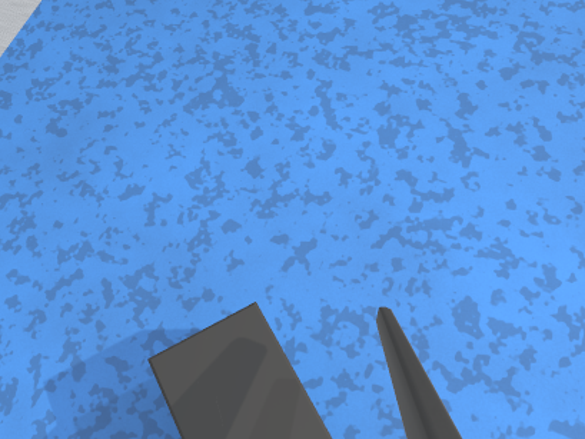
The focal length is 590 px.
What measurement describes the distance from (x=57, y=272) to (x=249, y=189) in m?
0.084

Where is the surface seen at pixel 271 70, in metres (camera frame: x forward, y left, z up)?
(0.265, 0.010, 0.068)

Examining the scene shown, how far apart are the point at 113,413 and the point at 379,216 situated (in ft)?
0.399

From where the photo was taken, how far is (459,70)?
261 mm

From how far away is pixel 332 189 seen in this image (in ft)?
0.777

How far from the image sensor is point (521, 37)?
0.267 meters

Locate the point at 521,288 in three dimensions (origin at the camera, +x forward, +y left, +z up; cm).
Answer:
(21.7, -7.9, -2.4)

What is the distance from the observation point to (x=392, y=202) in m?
0.233

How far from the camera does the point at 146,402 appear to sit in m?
0.201

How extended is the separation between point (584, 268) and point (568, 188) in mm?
32

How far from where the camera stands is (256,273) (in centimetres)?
22.2

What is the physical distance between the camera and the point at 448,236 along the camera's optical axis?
22.6 cm

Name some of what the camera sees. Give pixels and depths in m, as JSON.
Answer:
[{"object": "block", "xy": [249, 428], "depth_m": 0.168}]

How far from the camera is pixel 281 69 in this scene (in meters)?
0.265

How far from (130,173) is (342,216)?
91 mm
